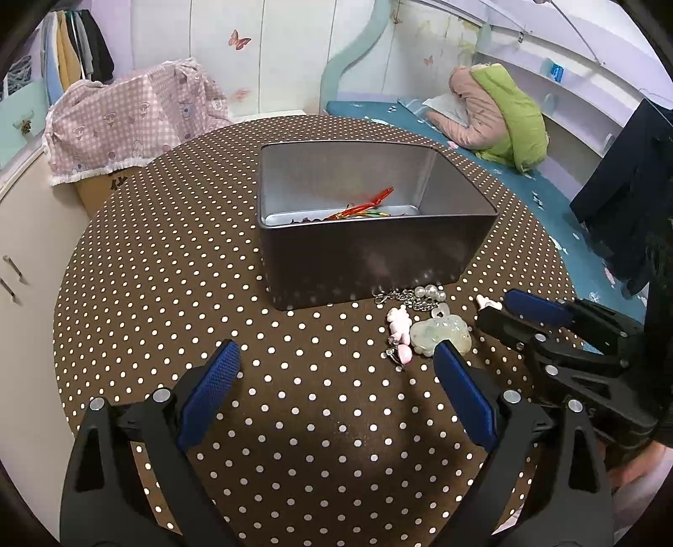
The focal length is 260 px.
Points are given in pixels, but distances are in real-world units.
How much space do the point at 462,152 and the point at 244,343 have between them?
1.320 metres

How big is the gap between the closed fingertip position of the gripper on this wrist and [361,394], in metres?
0.035

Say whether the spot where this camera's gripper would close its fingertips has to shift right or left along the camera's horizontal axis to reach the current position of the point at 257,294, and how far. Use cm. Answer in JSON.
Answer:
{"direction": "left", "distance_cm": 5.2}

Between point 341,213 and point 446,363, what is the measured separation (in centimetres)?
15.3

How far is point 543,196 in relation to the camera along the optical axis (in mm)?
963

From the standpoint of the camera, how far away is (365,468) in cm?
10.4

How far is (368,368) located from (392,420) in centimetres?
3.4

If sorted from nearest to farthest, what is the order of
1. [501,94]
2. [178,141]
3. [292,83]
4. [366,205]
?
1. [366,205]
2. [178,141]
3. [501,94]
4. [292,83]

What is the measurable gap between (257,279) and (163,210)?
0.142 m

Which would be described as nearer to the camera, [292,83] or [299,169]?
[299,169]

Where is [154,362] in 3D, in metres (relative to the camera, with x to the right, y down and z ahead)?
(-0.113, 0.056, 0.124)

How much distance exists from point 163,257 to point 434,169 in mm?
238

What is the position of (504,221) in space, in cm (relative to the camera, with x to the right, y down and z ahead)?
(19.8, -5.9, 25.4)

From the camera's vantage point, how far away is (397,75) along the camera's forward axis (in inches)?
51.41

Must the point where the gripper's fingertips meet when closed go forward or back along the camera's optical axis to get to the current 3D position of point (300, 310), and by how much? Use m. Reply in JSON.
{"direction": "forward", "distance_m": 0.031}

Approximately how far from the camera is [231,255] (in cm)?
18.4

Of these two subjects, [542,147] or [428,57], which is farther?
[428,57]

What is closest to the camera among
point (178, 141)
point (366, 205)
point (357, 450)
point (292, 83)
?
point (357, 450)

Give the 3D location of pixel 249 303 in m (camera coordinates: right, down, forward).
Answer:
(-0.056, 0.021, 0.160)

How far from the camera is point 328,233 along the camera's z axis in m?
0.117

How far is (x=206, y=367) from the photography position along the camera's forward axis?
86 millimetres

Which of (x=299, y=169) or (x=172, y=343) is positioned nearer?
(x=172, y=343)

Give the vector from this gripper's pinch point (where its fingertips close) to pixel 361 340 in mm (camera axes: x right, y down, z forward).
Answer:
(15, 7, 21)

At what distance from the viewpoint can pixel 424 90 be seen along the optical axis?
4.687ft

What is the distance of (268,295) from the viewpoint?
0.166 meters

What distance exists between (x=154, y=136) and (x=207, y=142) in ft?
1.645

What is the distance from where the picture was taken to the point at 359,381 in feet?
0.444
